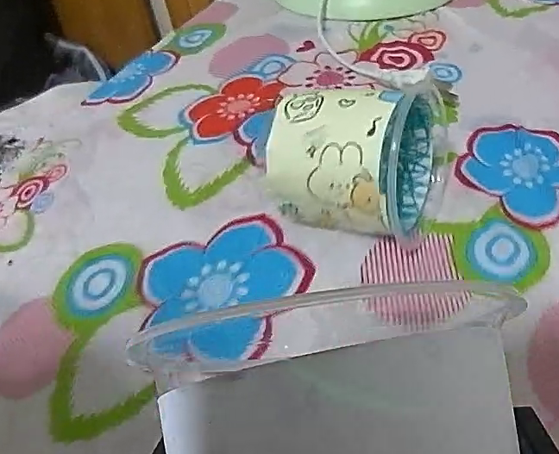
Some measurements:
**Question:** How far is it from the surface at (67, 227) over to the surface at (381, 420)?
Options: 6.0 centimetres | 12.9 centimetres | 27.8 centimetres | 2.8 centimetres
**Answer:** 27.8 centimetres

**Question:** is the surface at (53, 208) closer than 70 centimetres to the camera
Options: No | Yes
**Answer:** Yes

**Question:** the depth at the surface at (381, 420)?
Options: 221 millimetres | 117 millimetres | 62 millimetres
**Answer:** 62 millimetres

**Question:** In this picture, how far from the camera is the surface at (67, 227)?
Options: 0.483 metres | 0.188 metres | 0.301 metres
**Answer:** 0.301 metres

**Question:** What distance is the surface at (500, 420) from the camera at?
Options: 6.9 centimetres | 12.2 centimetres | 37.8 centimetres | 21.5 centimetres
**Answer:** 6.9 centimetres

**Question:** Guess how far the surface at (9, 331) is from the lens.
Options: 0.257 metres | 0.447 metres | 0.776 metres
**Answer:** 0.257 metres

